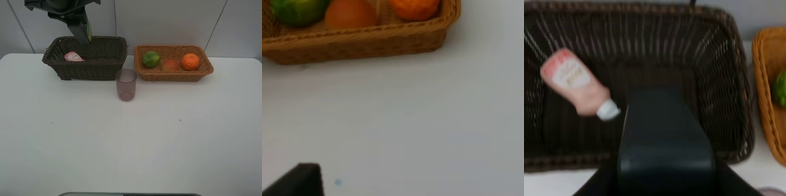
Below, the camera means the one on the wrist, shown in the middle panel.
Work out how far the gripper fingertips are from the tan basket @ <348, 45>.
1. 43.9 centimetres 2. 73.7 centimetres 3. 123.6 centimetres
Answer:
1.
